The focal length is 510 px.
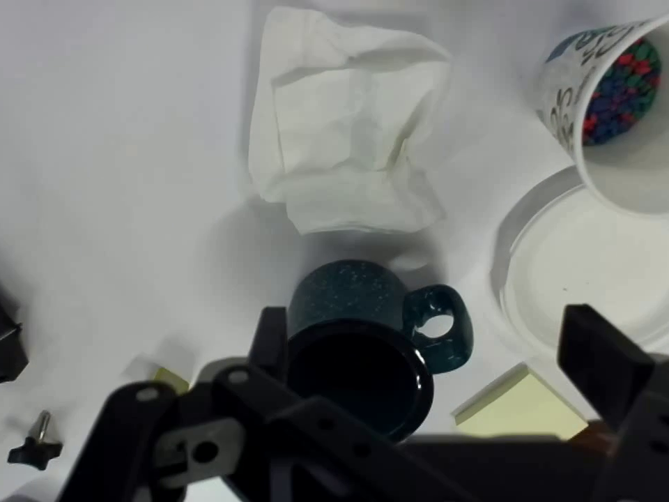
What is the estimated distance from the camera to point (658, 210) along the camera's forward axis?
239 millimetres

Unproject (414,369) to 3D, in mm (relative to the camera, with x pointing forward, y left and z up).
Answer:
(295, -46, -68)

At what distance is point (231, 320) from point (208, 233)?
0.075m

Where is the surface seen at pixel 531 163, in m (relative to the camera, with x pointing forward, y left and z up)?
(0.338, -0.129, 0.058)

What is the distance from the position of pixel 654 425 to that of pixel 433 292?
27.1 cm

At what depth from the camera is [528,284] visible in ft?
1.225

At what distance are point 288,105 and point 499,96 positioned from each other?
13.2 cm

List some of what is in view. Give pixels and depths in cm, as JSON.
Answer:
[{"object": "crumpled napkin", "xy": [355, 133], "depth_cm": 33.1}, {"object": "mug", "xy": [346, 296], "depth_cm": 31.3}]

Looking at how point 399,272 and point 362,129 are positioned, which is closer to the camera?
point 362,129

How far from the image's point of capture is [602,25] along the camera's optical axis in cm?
30.2

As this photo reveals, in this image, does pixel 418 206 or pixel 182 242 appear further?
pixel 182 242

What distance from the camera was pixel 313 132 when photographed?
0.332 meters

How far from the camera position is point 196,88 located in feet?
1.067

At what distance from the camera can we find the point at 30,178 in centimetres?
35.6

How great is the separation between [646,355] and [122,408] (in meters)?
0.122

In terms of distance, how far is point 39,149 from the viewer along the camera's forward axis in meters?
0.347

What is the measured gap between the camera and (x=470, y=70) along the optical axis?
0.315m

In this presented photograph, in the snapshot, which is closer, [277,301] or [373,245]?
[373,245]
